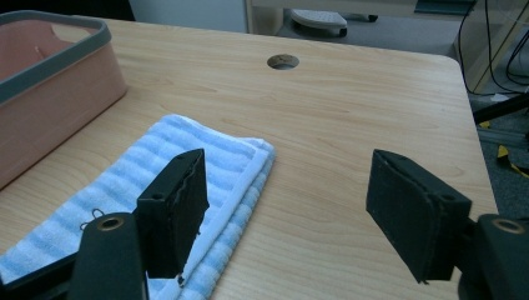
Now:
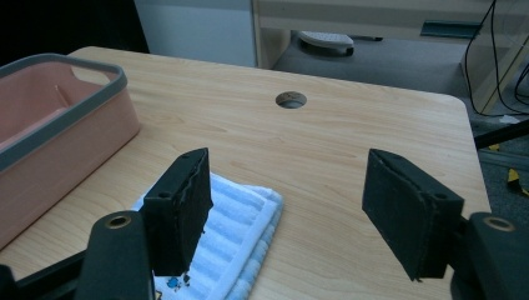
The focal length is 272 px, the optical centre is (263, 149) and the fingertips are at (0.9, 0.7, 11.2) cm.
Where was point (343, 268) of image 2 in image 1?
[336, 212]
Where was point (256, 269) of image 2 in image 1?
[247, 215]
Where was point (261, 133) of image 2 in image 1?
[252, 92]
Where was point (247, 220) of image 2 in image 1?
[238, 168]
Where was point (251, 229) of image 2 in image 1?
[242, 176]
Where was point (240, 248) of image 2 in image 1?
[230, 194]
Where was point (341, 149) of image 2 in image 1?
[334, 105]
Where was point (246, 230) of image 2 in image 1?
[237, 176]
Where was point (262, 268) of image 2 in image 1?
[254, 214]
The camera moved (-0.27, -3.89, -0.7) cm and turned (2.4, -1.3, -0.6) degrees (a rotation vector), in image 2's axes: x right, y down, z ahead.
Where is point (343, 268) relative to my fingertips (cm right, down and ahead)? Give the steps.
Match in image 1: (336, 212)
Lens distortion: small
Without the rotation = (336, 212) rotated by (-2.4, 1.3, 0.6) degrees = (343, 225)
Parallax in y = 225 - 268 = -43 px
Pixels from centre = 225 - 149 = 76 px
Depth = (focal length · move down - pixels from centre · move ahead) / parallax = (272 · (-3.89) - 76 · (-0.7)) / (-43) = (-1058.08 - (-53.2)) / (-43) = -1004.88 / (-43) = 23.4 cm
Right of the camera = (x - centre x) · depth / focal length = (343 - 263) · 23.4 / 272 = 6.9 cm
Down from the camera = (y - centre y) · depth / focal length = (268 - 149) · 23.4 / 272 = 10.2 cm
From the fingertips = (right, down, depth) - fingertips = (6.9, 10.2, 23.4) - (0.9, 0.7, 11.2) = (6.0, 9.5, 12.2) cm
Between the fingers? no
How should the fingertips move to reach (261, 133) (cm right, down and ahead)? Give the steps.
Match in image 1: (252, 92)
Lens distortion: small
Without the rotation = (252, 92) rotated by (-2.4, 1.3, 0.6) degrees = (259, 104)
Parallax in y = 104 - 133 = -29 px
Pixels from centre = 104 - 149 = -45 px
Depth = (focal length · move down - pixels from centre · move ahead) / parallax = (272 · (-3.89) - (-45) · (-0.7)) / (-29) = (-1058.08 - 31.5) / (-29) = -1089.58 / (-29) = 37.6 cm
Right of the camera ≈ -0.4 cm
Down from the camera ≈ -2.3 cm
From the fingertips = (right, down, depth) - fingertips = (-0.4, -2.3, 37.6) - (0.9, 0.7, 11.2) = (-1.3, -3.0, 26.4) cm
Between the fingers? no
